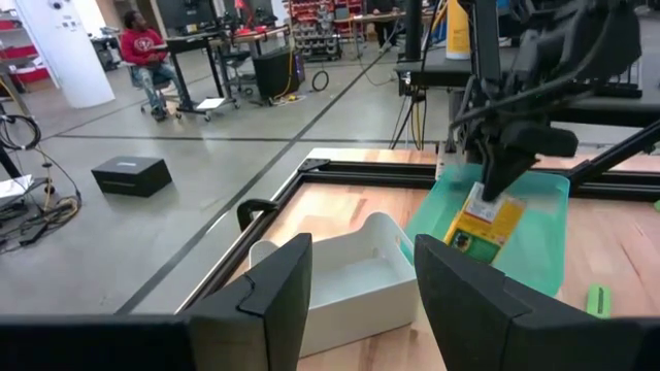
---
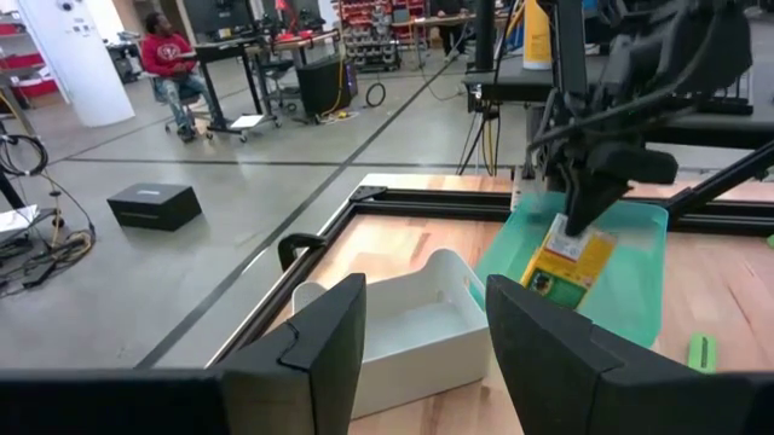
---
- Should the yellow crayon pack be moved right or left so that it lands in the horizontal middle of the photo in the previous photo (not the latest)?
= left
